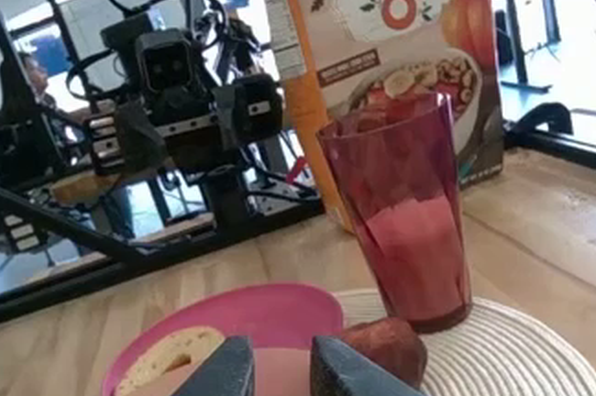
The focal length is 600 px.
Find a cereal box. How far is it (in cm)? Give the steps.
Pixel: (378, 2)
Edge pixels: (282, 71), (494, 53)
Apparent span = √((494 − 282)² + (71 − 53)²) = 213 px
Real span ≈ 22.8 cm
Depth = focal length × real span ÷ apparent span = 600 × 22.8 ÷ 213 = 64.2 cm
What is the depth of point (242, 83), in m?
0.55
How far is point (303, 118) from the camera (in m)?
0.62
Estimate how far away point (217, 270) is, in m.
0.70
